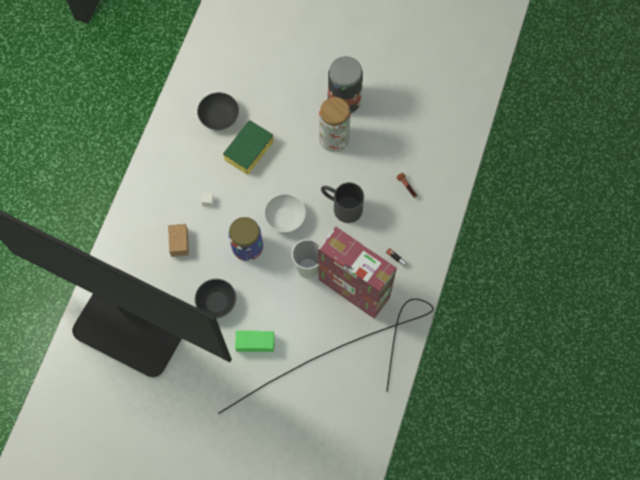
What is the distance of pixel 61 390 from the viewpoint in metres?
1.999

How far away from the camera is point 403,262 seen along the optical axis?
2079 millimetres

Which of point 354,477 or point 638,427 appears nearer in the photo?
point 354,477

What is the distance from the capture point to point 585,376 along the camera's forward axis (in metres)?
2.809

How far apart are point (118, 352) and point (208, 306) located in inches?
8.29

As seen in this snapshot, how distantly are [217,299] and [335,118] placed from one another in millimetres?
463

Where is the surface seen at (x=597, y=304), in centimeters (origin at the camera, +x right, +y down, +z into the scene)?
(83.3, 19.4, 288.4)

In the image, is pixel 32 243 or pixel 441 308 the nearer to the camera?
pixel 32 243

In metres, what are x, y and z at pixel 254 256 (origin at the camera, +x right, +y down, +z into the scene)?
(-0.141, 0.036, 2.074)

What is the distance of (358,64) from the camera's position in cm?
210.3

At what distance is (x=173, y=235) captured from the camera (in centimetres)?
208.0

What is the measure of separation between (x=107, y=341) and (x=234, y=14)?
2.772ft

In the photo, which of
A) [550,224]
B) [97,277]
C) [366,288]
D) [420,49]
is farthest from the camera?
[550,224]

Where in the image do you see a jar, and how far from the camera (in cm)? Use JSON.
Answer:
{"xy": [334, 124], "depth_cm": 205.6}

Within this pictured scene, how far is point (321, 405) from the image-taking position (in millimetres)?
1987

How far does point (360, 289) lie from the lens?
6.339 ft

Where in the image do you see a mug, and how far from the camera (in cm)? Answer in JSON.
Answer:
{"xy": [346, 201], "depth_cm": 213.9}

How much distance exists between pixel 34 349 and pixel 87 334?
89.3 centimetres

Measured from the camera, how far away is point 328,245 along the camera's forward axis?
1.890m
